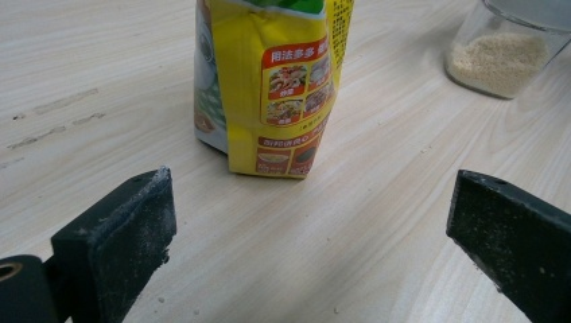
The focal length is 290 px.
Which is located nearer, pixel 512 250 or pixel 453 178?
pixel 512 250

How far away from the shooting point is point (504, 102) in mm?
268

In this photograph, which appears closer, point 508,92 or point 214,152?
point 214,152

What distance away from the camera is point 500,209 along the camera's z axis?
0.234 feet

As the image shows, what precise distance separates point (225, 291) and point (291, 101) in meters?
0.091

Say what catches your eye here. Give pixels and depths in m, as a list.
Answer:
- pouch [270, 81]: 0.108 m

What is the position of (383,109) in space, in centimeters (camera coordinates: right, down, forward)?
(8.0, -4.1, 23.5)

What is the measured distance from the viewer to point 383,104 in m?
0.240

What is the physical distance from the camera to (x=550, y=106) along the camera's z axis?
10.83 inches

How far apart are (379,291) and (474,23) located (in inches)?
10.06

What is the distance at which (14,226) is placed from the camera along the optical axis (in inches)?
5.48

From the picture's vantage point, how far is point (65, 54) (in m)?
0.226

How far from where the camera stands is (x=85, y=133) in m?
0.180

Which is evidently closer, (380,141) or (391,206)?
(391,206)

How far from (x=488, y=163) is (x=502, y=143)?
0.034 metres

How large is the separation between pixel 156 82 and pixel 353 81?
0.161 m

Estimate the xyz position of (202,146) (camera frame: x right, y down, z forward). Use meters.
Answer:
(-0.052, -0.009, 0.186)

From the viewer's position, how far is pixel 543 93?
0.290 metres
